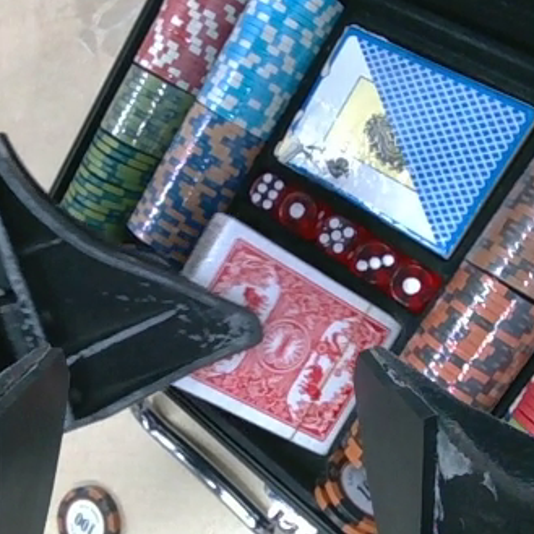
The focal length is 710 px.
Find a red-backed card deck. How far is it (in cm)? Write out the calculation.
Location: (283, 383)
Edge pixels: (226, 410), (311, 266)
Span in the image = sqrt((311 - 226)^2 + (410 - 266)^2) = 167 px
Real span ≈ 7.1 cm
Depth = focal length * real span / span in the image = 710 * 7.1 / 167 = 30.2 cm
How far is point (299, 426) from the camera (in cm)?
30.0
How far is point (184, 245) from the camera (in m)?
0.325
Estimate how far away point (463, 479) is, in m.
0.085
